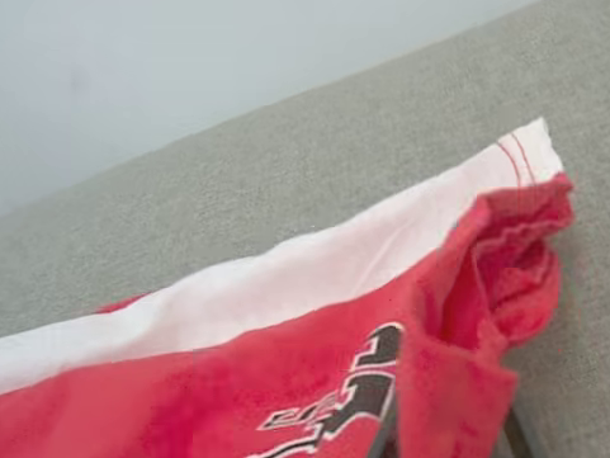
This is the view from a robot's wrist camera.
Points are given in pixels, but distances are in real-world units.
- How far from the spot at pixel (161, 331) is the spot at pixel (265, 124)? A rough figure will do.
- 161 millimeters.
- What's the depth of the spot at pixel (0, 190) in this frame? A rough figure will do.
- 583 millimeters.
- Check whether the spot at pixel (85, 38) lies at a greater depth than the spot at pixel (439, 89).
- Yes.
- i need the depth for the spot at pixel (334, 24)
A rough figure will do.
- 484 millimeters.
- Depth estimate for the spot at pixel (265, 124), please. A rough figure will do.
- 345 millimeters.
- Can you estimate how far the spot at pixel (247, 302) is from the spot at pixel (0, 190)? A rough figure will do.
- 436 millimeters.
